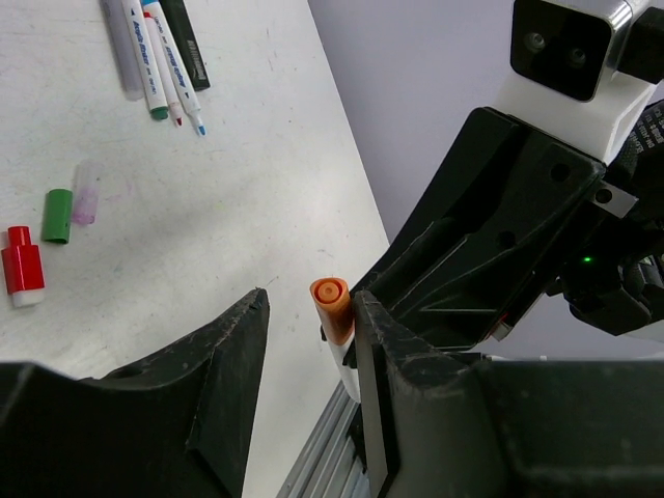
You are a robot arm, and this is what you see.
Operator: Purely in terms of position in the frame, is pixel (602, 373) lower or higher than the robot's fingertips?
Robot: lower
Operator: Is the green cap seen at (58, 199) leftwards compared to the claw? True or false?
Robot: true
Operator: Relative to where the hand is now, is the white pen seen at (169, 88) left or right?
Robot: left
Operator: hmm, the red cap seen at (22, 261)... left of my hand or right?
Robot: left
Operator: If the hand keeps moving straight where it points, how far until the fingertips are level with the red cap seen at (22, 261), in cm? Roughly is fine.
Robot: 4 cm
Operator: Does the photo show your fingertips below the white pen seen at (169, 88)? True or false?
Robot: true
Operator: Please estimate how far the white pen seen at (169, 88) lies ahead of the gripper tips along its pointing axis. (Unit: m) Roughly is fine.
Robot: 0.22 m
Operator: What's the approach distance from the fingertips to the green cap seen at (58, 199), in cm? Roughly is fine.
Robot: 9 cm
